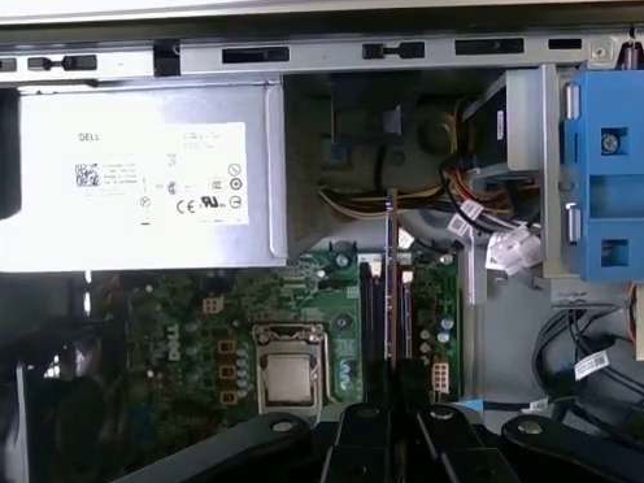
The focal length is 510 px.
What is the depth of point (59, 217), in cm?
21.9
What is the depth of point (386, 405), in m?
0.125
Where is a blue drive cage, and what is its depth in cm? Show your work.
Position in the image: (625, 157)
Edge pixels: (625, 70), (625, 279)
Apparent size = 279 − 70 = 209 px
True size ≈ 8.0 cm
Depth = focal length × true size / apparent size = 510 × 8.0 / 209 = 19.5 cm
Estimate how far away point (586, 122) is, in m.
0.197
